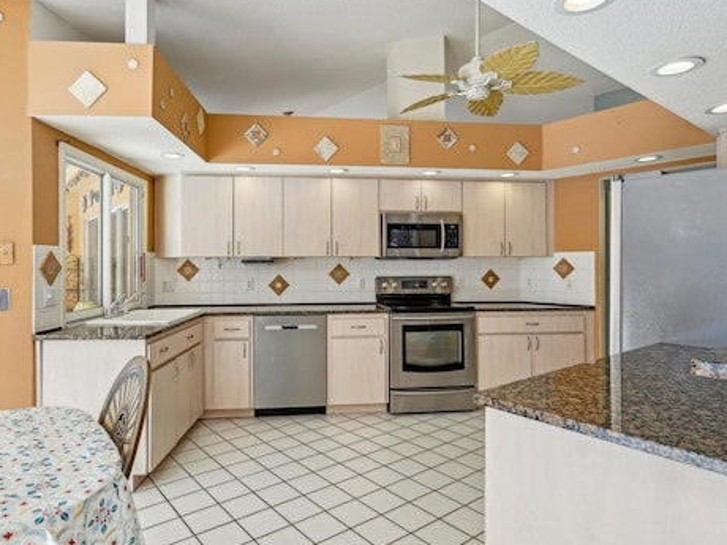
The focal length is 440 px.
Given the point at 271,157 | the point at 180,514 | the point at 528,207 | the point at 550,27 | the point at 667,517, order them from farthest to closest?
1. the point at 528,207
2. the point at 271,157
3. the point at 180,514
4. the point at 550,27
5. the point at 667,517

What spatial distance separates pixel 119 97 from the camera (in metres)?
2.40

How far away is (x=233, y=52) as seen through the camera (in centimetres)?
355

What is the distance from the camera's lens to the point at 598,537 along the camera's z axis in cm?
117

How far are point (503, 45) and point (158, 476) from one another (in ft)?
14.0

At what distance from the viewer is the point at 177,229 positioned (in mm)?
3913

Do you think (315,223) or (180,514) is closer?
(180,514)

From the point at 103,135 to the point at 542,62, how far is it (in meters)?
3.90

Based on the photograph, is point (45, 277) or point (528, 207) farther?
point (528, 207)

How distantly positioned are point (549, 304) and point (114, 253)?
403 cm

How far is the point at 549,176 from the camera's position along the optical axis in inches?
168

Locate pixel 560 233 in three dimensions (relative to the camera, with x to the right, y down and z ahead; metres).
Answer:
(1.93, -0.39, 4.53)

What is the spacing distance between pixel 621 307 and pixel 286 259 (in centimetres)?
302

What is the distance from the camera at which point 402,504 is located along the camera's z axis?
2395mm

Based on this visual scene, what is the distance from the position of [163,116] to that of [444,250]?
268 cm

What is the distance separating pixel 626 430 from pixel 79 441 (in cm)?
151

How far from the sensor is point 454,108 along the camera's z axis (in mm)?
5281

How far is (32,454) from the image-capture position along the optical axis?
1219 mm

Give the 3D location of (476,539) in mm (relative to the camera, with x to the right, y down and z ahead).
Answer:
(521, 1247, 2100)

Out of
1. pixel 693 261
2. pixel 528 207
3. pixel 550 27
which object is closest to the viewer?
pixel 550 27

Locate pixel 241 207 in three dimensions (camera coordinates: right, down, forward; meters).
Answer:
(-1.12, -0.59, 3.97)

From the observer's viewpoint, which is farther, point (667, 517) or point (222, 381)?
point (222, 381)

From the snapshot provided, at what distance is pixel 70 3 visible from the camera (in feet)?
8.47
